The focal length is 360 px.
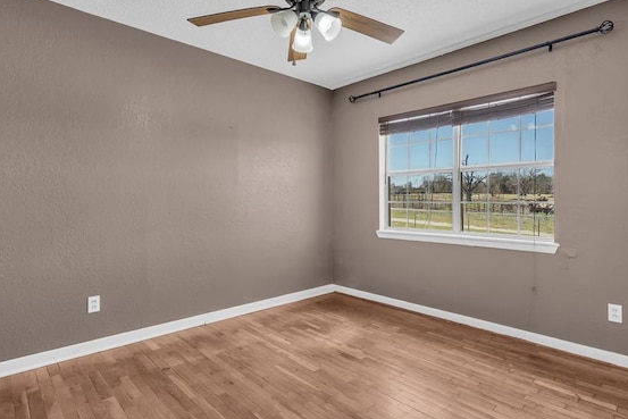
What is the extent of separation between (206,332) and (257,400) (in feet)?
4.32

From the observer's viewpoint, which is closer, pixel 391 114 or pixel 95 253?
pixel 95 253

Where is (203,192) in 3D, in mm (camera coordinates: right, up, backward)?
(-1082, 171, -3589)

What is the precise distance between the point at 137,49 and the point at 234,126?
3.53ft

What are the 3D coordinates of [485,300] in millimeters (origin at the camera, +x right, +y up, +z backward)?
(1584, -836, -3216)

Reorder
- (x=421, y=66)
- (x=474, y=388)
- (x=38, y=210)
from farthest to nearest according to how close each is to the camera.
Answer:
(x=421, y=66)
(x=38, y=210)
(x=474, y=388)

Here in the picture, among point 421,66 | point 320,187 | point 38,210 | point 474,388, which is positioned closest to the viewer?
point 474,388

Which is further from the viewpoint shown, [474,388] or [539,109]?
[539,109]

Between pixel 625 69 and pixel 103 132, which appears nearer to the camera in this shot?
pixel 625 69

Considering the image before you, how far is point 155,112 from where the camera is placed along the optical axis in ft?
10.7

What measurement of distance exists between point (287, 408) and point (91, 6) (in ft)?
10.5

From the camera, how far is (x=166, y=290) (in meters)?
3.36

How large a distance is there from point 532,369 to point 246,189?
3.02 metres

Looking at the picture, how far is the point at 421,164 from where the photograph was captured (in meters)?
3.88

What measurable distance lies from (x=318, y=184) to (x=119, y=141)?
2.29 meters

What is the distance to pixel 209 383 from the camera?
2.44m

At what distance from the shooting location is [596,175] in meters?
2.57

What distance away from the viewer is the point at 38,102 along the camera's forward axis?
2.72 metres

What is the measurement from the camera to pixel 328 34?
2093 millimetres

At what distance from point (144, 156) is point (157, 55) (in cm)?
93

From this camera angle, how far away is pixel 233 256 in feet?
12.5

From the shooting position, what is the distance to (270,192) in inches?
163

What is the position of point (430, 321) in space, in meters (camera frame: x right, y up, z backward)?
(1.15, -1.10, -3.45)
